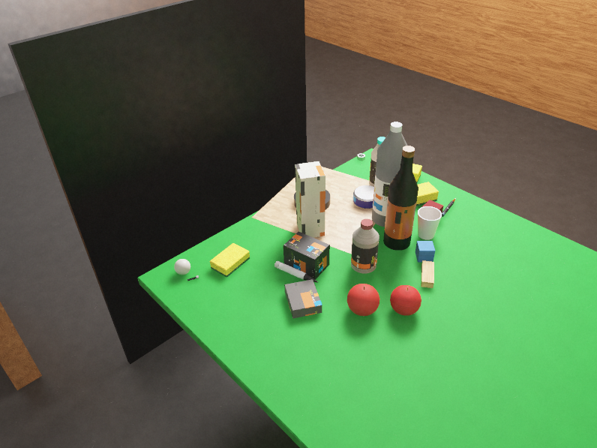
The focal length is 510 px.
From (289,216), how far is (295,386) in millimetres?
593

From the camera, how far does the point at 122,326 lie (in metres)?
1.880

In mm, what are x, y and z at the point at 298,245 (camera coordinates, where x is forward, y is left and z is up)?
(1327, -1, -55)

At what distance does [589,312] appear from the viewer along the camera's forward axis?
122.0 cm

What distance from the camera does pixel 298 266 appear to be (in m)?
1.337

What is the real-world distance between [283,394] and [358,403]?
6.12 inches

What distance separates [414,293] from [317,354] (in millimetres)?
270

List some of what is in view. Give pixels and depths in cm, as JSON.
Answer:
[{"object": "marker", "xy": [293, 271], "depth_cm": 133.1}, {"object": "ball", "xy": [182, 266], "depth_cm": 132.6}, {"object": "cup", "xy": [428, 221], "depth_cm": 139.2}, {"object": "bottle", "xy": [401, 204], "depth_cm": 131.4}]

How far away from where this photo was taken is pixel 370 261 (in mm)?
1319

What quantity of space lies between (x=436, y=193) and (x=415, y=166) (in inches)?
5.87

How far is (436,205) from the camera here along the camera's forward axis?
1.494 metres

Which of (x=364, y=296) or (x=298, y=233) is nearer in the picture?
(x=364, y=296)

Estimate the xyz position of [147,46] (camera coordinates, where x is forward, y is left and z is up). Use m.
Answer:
(1.461, 0.436, 0.511)

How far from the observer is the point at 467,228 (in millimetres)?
1479

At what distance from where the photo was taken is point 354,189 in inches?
64.89

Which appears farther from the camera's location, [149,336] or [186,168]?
[149,336]

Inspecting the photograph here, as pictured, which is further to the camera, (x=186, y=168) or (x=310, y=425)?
(x=186, y=168)

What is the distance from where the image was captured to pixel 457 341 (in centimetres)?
116.2
